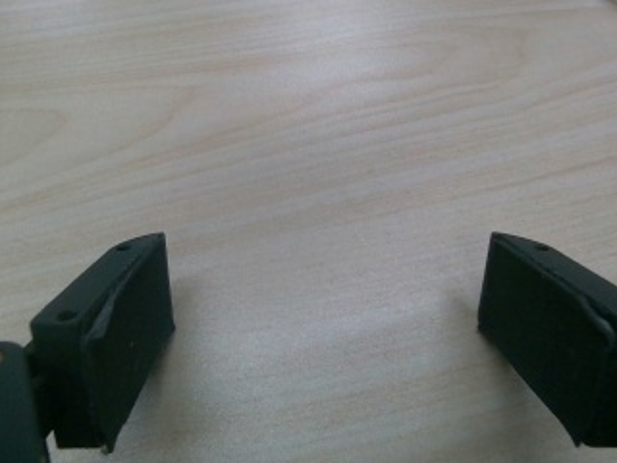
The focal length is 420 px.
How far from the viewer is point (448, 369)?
0.102 metres

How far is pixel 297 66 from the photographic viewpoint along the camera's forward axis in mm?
152

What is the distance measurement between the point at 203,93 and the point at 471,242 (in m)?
0.100

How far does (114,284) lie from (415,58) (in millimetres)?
135

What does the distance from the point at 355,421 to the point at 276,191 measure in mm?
65

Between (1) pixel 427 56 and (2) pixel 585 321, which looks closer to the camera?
(2) pixel 585 321

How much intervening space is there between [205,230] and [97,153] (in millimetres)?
47

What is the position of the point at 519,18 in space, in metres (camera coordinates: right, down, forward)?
(0.084, -0.085, 0.171)

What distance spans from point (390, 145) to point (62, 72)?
0.120 metres

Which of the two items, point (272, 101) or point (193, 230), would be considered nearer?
point (193, 230)

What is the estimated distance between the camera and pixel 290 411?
95 mm

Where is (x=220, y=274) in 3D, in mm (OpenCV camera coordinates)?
(-24, 12, 111)

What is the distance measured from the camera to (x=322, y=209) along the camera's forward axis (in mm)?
122

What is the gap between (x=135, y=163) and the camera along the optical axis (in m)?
0.128

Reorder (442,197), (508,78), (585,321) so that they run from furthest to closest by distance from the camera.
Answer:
(508,78)
(442,197)
(585,321)

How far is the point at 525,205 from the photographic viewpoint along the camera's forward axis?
127 mm

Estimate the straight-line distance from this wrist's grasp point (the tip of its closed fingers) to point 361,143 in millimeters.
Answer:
44

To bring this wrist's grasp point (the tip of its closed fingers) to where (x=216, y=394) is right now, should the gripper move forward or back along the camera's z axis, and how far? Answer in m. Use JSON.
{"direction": "back", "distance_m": 0.018}

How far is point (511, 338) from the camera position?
0.084 meters

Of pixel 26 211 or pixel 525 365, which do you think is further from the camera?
pixel 26 211

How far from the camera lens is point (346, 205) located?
123mm

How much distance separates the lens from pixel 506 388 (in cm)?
10.1

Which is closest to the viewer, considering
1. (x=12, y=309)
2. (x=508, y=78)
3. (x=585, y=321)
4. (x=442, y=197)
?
(x=585, y=321)

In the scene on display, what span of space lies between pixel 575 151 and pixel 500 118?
0.082ft

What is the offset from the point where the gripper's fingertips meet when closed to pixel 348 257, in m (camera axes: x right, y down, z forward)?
(0.007, 0.000, 0.001)

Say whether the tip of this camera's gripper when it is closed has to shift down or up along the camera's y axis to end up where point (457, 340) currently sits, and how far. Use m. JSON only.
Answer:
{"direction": "down", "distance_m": 0.019}

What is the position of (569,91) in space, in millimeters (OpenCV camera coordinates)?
(92, -49, 152)
